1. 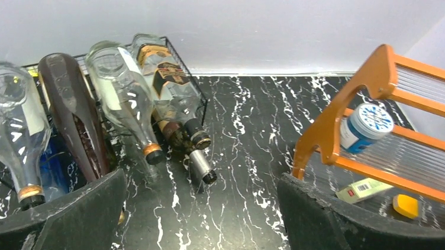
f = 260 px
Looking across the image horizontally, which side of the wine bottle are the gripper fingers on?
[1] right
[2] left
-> 1
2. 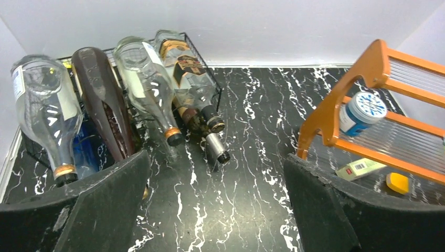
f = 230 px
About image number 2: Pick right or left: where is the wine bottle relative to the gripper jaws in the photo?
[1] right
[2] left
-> 2
